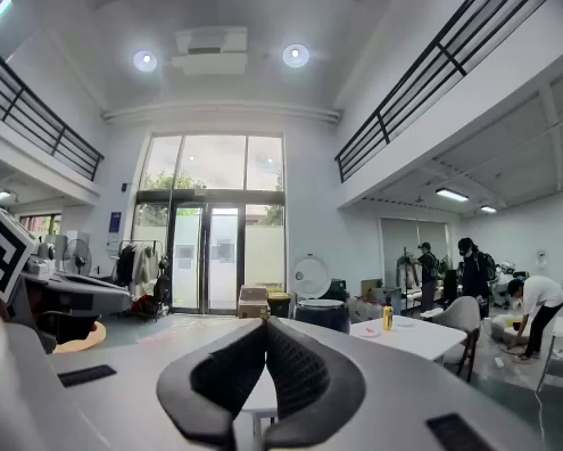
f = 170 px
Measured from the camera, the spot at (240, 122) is 6.2 m away.
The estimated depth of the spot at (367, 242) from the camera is 6.0 m.
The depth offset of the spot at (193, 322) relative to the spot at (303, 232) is -1.6 m.
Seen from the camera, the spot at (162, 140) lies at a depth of 5.8 m.
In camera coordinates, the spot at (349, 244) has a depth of 5.9 m.
